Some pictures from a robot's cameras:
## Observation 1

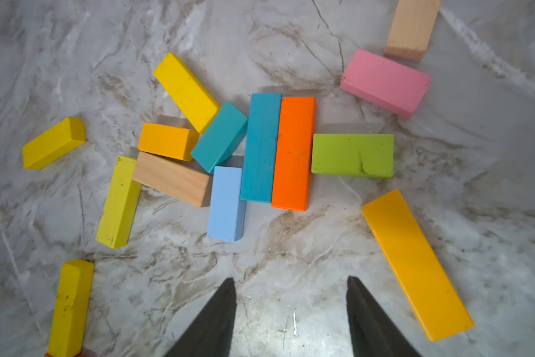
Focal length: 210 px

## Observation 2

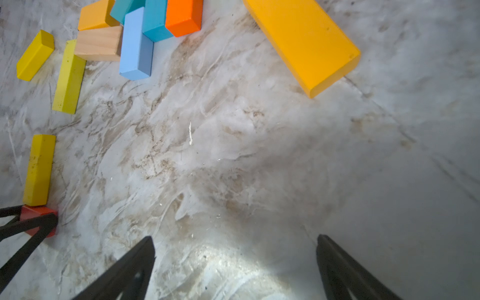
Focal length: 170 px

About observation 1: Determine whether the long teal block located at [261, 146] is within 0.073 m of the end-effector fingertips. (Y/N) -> N.
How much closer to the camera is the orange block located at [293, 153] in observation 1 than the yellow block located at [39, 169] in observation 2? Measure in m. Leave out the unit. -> 0.052
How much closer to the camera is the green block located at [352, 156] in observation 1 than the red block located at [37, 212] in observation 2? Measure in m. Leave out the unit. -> 0.048
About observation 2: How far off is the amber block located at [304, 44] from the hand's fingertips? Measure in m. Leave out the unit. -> 0.115
